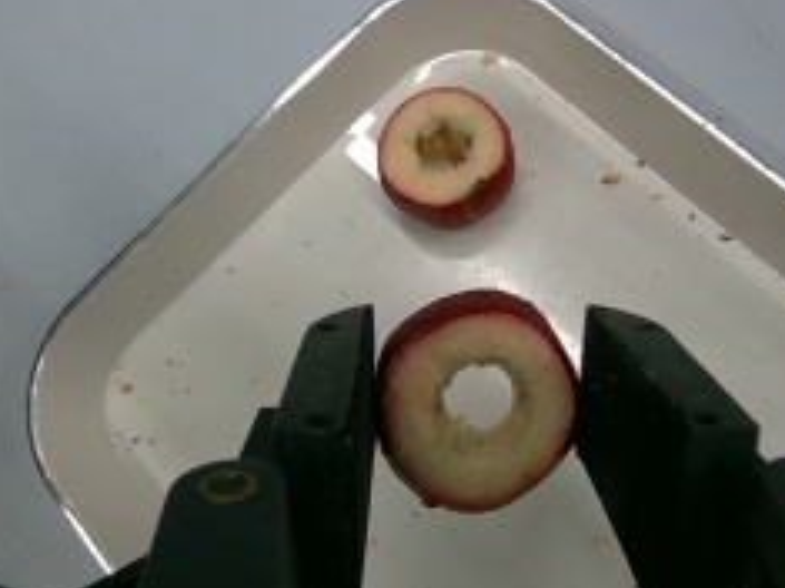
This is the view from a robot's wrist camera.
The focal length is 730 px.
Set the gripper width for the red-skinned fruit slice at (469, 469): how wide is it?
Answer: About 22 millimeters.
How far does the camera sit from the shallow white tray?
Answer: Maybe 158 millimeters.
